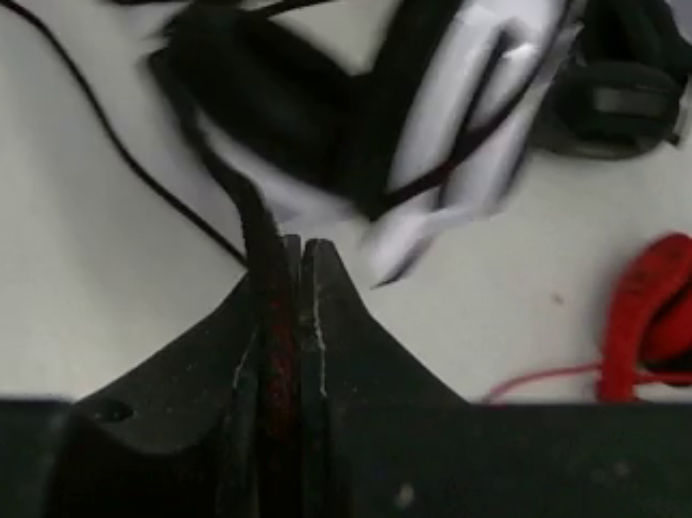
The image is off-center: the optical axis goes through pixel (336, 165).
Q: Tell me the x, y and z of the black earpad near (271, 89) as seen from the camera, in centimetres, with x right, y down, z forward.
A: (-2.1, -2.5, 27.8)
